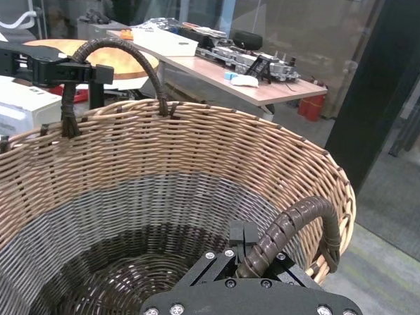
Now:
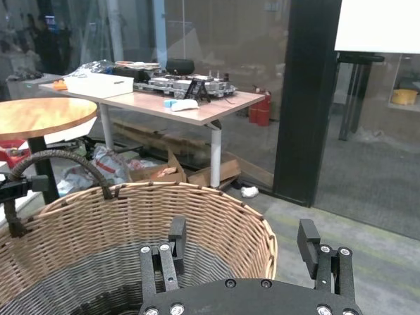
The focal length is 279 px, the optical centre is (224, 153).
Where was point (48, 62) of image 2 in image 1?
[118, 10]
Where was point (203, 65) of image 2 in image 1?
[269, 44]
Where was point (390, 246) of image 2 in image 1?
[419, 280]
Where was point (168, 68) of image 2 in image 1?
[235, 39]
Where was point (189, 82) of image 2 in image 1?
[254, 58]
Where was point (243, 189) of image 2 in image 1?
hidden
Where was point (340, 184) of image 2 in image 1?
[382, 201]
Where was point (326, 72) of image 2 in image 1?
[403, 80]
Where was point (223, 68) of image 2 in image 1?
[288, 52]
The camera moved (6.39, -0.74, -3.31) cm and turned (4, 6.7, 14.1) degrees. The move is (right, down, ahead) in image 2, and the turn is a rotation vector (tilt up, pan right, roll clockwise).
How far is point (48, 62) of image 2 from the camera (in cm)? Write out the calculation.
Same point in image 1: (118, 10)
Lens distortion: small
Without the rotation = (118, 10) rotated by (-4, -6.7, -14.1) degrees = (52, 61)
Disparity in x = 52 - 48 = 4 px, too small to triangulate
Depth ≈ 295.7 cm
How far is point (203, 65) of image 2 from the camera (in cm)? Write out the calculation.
Same point in image 1: (269, 44)
Lens distortion: small
Without the rotation = (269, 44) rotated by (-4, -6.7, -14.1) degrees = (211, 63)
Disparity in x = 211 - 203 = 8 px, too small to triangulate
Depth ≈ 197.6 cm
